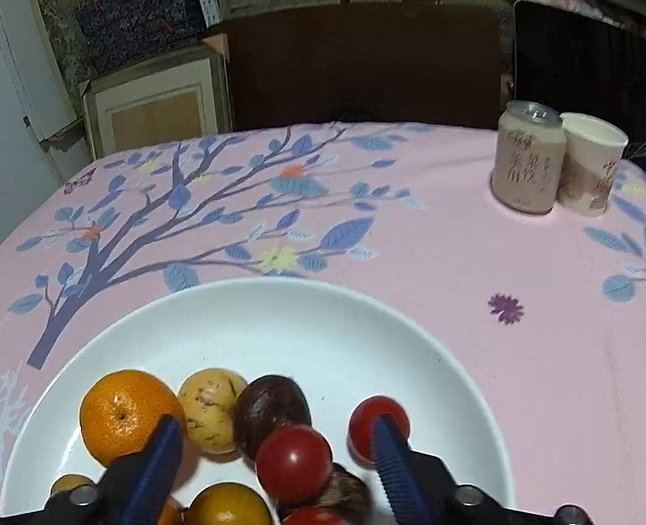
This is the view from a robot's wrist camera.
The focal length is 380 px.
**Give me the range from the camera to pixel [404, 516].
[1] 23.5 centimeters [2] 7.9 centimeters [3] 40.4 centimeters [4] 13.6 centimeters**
2

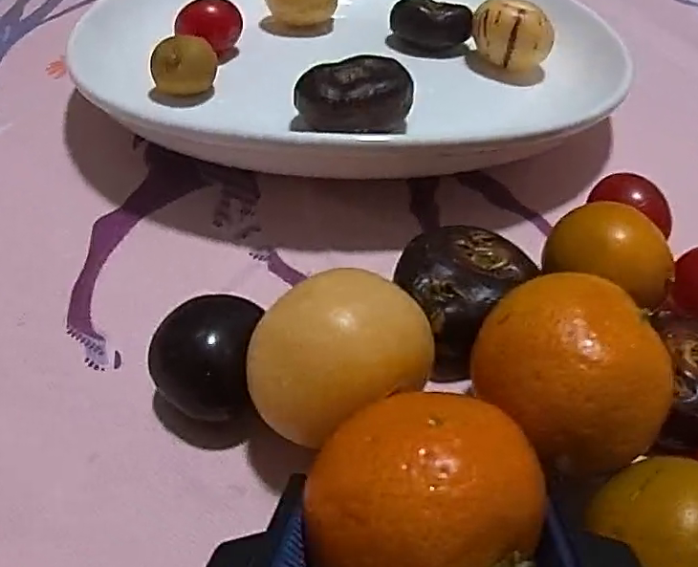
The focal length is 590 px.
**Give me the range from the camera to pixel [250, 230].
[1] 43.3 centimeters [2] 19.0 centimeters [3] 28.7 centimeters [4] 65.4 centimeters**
2

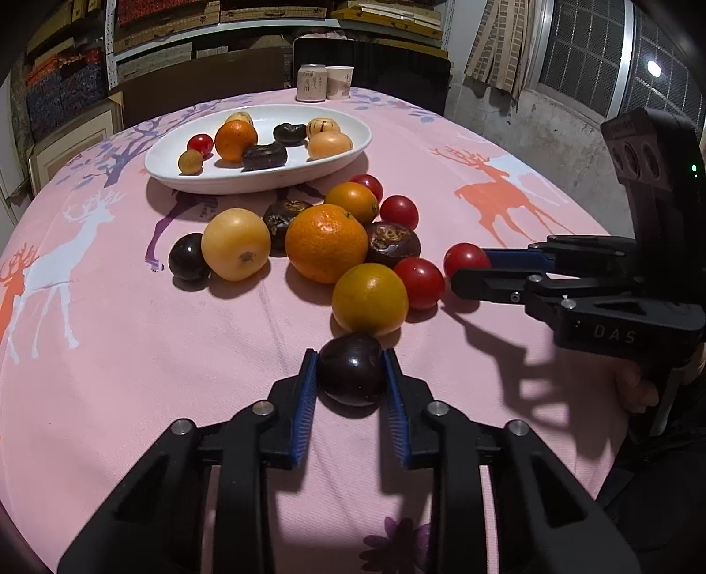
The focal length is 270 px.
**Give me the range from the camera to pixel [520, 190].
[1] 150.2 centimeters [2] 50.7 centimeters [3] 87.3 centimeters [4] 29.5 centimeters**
4

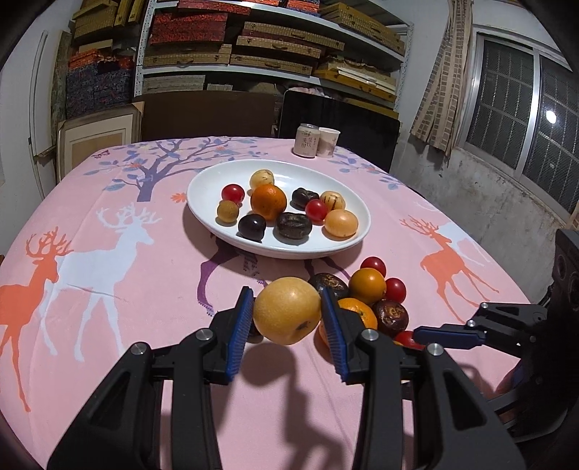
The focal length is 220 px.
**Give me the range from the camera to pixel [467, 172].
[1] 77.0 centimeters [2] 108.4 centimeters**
2

